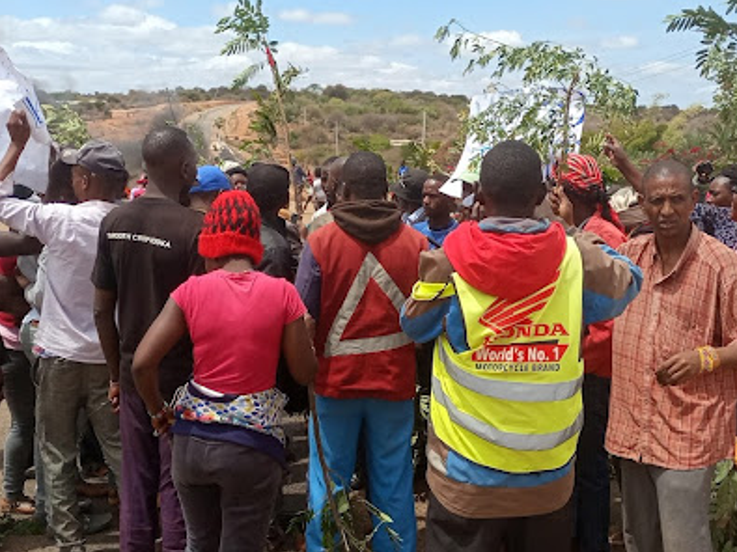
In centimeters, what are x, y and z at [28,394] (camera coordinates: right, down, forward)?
(-214, 75, 642)

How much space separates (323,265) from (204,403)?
919 mm

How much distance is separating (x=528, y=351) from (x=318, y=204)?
7.72m

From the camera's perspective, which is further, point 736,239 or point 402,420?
point 736,239

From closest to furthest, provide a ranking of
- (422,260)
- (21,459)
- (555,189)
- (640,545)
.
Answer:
(422,260), (640,545), (555,189), (21,459)

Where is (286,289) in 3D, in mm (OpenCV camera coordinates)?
(-331, 59, 4113)

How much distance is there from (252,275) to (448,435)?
1117 millimetres

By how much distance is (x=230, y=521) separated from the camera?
4069 millimetres

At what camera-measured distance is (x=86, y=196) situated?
531 centimetres

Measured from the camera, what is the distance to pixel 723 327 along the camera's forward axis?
3855mm

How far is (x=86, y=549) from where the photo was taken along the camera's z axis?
5812 millimetres

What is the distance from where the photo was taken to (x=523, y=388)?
3.36m

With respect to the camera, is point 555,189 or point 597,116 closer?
point 555,189

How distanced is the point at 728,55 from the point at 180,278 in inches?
194

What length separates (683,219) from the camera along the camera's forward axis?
3.89 m

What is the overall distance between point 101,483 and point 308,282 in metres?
2.93

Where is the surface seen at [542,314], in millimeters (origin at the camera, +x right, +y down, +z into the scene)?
(586, 130, 3368)

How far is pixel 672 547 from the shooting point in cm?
386

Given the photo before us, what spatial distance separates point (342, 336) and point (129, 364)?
3.42ft

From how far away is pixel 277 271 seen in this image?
5433mm

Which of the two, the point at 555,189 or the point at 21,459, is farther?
the point at 21,459

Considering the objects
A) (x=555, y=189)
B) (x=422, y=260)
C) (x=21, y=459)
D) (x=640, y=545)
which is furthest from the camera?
(x=21, y=459)

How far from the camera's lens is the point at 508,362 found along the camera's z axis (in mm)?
3363
